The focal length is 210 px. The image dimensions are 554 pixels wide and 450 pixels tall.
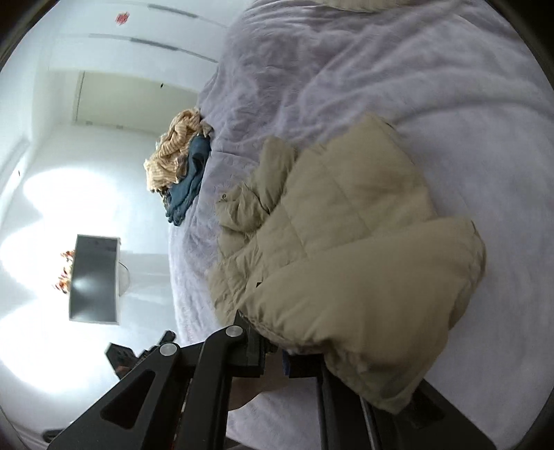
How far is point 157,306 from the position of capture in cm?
149.3

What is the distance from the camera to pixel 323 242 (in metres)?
0.296

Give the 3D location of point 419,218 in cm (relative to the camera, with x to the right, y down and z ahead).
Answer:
(16.4, -2.1, 19.6)

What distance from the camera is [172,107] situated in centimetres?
210.8

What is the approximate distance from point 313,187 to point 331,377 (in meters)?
0.294

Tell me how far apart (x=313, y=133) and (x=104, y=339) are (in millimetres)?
1725

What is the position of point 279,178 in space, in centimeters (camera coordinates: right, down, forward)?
(1.3, -10.5, 36.9)

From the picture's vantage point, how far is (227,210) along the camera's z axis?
18.23 inches

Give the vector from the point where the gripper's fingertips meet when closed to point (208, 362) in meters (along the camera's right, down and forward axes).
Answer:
(-0.023, 0.006, -0.067)

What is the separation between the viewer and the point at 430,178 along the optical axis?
0.212 m

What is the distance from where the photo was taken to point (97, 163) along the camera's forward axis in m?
1.699

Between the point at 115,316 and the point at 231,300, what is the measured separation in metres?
1.334

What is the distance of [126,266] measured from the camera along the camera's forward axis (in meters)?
1.481

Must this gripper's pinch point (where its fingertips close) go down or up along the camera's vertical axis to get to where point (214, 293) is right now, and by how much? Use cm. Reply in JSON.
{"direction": "down", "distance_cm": 11.1}

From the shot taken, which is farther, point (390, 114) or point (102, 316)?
point (102, 316)

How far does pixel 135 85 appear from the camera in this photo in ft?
5.363

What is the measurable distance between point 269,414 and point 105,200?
219.4 centimetres

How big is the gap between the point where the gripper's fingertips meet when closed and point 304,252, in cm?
19.9

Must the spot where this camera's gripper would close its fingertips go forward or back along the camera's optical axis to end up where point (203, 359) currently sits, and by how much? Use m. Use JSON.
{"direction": "back", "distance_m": 0.066}

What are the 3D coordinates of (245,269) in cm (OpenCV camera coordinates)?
(-5.8, 7.0, 45.8)

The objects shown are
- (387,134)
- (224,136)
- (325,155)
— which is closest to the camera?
(387,134)

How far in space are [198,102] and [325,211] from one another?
124.1 centimetres

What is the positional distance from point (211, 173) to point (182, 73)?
1.776 meters

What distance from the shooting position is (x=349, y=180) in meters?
0.276

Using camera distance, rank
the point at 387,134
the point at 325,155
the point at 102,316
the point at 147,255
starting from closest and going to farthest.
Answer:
1. the point at 387,134
2. the point at 325,155
3. the point at 102,316
4. the point at 147,255

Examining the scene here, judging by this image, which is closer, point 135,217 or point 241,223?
point 241,223

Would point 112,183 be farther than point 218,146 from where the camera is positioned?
Yes
